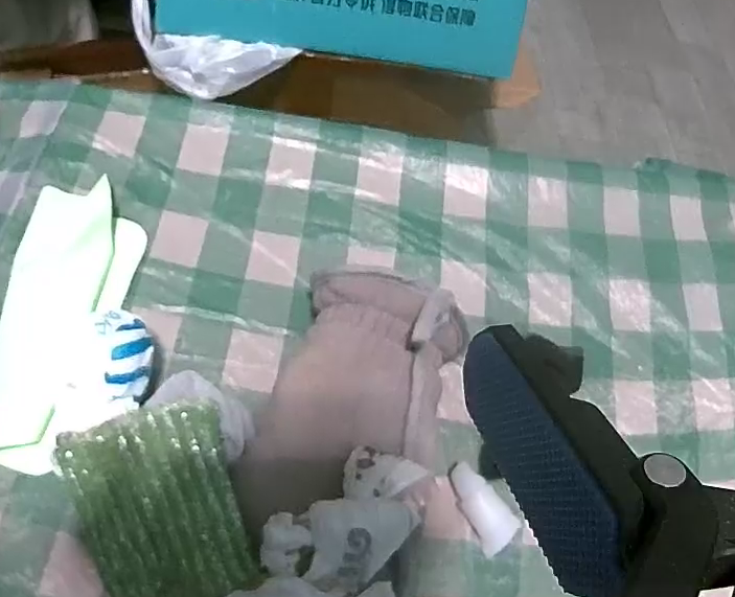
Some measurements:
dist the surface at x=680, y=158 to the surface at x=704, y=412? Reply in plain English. The distance from the surface at x=680, y=158 to the surface at x=704, y=412 is 82.3 centimeters.
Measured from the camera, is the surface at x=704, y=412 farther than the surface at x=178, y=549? yes
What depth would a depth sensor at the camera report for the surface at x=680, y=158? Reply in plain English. Looking through the camera, the surface at x=680, y=158 is about 106.0 centimeters away.
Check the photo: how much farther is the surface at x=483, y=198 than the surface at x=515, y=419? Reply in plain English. Depth-wise, the surface at x=483, y=198 exceeds the surface at x=515, y=419 by 32.9 centimeters.
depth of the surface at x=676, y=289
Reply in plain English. In this image, the depth of the surface at x=676, y=289 is roughly 41.9 centimeters.
